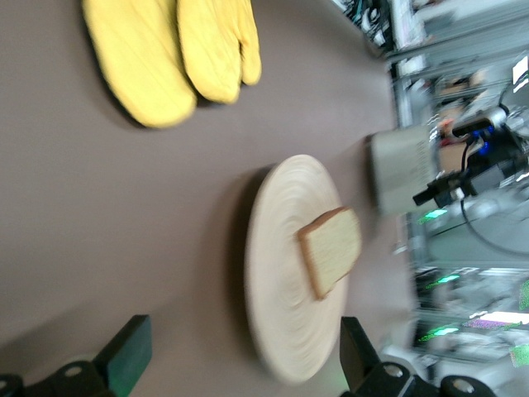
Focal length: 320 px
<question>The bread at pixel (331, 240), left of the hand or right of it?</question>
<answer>Right</answer>
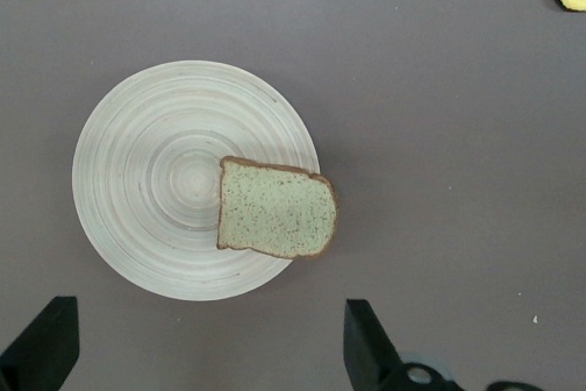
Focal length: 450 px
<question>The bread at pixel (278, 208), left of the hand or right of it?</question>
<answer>Right</answer>
